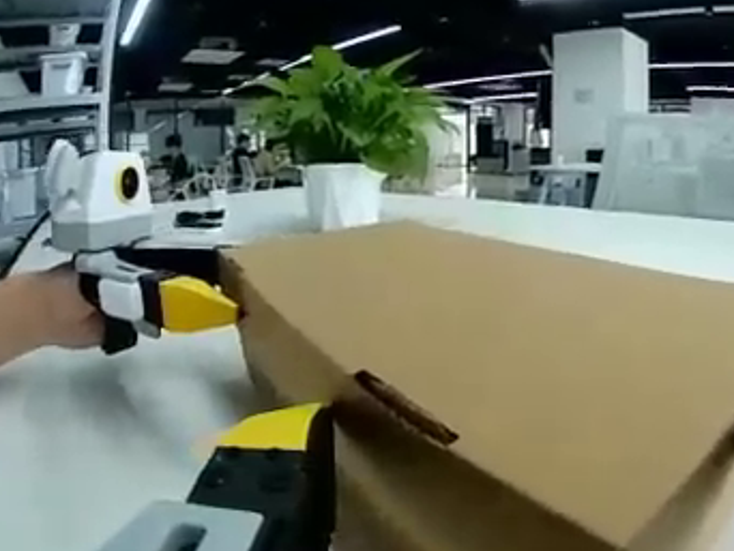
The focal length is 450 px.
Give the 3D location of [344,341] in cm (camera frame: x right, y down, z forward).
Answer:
(-0.8, 2.1, 14.1)

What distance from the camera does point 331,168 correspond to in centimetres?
76.4

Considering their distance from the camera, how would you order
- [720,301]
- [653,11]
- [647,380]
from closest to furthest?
[647,380]
[720,301]
[653,11]

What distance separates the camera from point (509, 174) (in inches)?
199.02

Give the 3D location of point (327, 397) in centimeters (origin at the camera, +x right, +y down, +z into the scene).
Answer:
(-1.4, 3.9, 14.2)

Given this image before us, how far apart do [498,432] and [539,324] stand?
58 millimetres

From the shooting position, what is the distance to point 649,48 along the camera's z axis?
4.314 meters

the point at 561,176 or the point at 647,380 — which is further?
the point at 561,176

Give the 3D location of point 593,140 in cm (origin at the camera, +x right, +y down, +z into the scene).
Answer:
(251.3, -152.5, 446.0)

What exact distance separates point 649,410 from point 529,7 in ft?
16.412

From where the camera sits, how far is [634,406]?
0.294 ft

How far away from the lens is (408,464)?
0.337 ft

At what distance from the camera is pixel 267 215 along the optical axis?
1091mm

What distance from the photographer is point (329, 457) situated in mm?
114

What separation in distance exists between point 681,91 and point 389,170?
554.3 cm

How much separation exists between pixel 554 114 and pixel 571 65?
0.640 metres

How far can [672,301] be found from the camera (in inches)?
5.34

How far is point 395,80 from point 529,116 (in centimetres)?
475.9

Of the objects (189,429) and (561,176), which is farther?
(561,176)

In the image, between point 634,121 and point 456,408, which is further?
point 634,121

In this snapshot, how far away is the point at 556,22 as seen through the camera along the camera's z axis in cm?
423.5

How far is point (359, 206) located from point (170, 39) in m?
5.415

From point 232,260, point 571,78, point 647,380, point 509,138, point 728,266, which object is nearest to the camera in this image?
point 647,380
